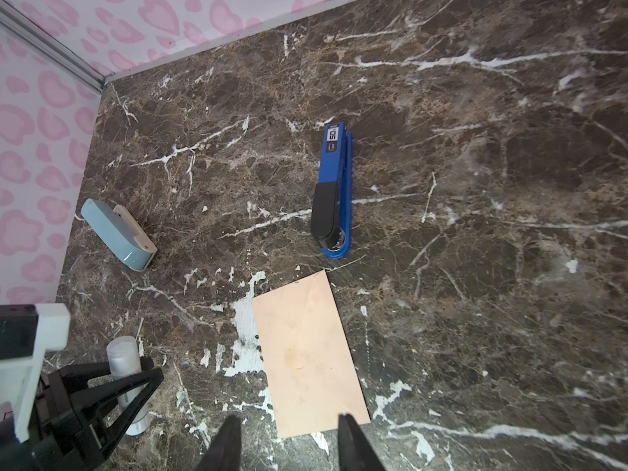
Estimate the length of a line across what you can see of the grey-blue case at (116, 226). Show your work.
Actual span ≈ 14.4 cm
Edges: (93, 199), (147, 264)
Span in the image = √((147 − 93)² + (264 − 199)²) = 85 px
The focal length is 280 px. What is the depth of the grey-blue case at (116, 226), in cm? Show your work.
Distance = focal length × actual span / span in the image = 280 × 14.4 / 85 = 47.4 cm
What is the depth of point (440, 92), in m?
0.322
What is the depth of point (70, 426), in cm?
22.1
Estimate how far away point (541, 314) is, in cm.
25.1
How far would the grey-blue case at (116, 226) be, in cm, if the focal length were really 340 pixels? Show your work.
Distance = focal length × actual span / span in the image = 340 × 14.4 / 85 = 57.6 cm
